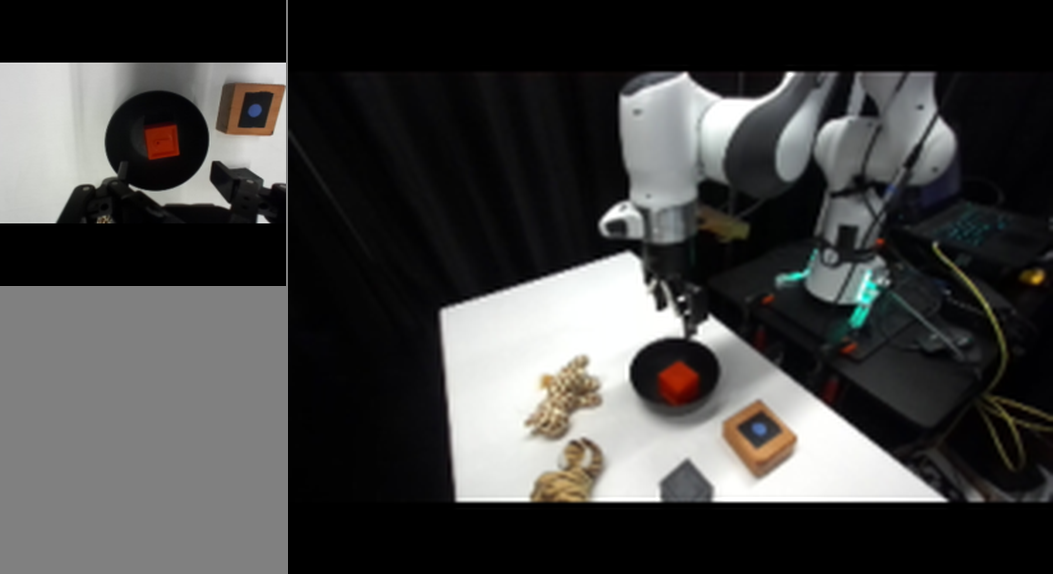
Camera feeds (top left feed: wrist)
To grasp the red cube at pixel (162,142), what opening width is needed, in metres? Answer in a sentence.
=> For the red cube at pixel (162,142), the width is 0.057 metres.
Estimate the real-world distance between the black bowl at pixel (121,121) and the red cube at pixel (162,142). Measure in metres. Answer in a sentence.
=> The black bowl at pixel (121,121) and the red cube at pixel (162,142) sit about 0.082 metres from each other.
